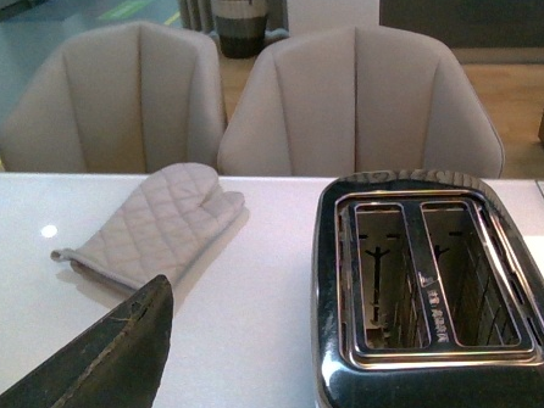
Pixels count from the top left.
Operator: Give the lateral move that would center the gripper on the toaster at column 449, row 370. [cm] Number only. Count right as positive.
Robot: 5.5
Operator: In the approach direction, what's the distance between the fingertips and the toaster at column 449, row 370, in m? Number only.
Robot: 0.100
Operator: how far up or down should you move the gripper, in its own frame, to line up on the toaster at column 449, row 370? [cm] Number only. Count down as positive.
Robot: 14.6
